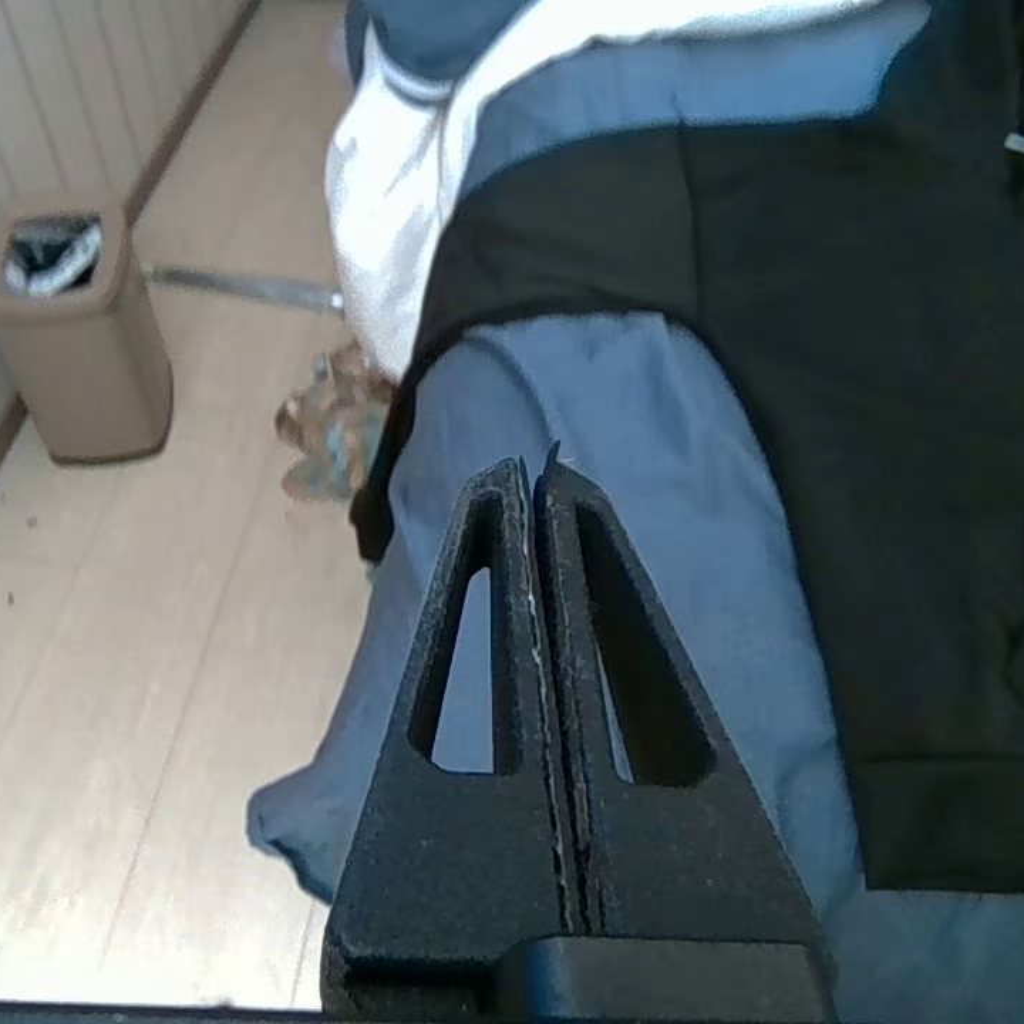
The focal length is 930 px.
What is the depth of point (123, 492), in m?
1.338
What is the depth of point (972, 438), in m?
0.576
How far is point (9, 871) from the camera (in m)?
1.034
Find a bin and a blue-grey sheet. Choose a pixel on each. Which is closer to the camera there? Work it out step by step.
Bin: at (77, 336), depth ≈ 117.9 cm
Blue-grey sheet: at (608, 386), depth ≈ 61.0 cm
Depths: 61.0 < 117.9
Answer: blue-grey sheet
